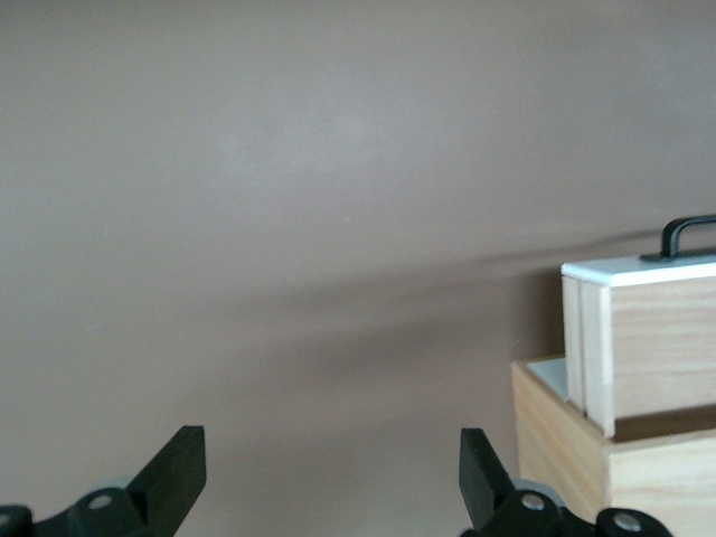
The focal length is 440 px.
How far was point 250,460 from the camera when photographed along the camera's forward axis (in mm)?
541

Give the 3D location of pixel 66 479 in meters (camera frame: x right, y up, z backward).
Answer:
(-0.365, -0.255, -0.531)

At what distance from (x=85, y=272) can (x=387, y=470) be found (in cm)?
43.6

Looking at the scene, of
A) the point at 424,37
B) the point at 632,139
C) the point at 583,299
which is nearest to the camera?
the point at 583,299

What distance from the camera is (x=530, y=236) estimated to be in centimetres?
51.5

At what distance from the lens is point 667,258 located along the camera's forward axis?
1.223 ft

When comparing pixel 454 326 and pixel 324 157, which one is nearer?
pixel 324 157

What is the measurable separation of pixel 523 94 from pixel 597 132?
0.329ft

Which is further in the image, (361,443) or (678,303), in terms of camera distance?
(361,443)

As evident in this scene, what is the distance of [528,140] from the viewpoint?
49.6 cm

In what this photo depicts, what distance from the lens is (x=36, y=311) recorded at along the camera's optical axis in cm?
49.7

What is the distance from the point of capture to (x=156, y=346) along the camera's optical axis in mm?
512

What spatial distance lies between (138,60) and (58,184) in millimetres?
161

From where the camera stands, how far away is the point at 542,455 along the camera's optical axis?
47.6 cm

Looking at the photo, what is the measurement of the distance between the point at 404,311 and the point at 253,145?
25.7 cm

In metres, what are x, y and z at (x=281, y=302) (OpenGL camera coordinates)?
(-0.094, -0.034, -0.511)

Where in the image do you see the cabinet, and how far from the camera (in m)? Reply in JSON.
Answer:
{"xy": [604, 459], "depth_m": 0.348}

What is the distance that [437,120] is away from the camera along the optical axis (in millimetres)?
487
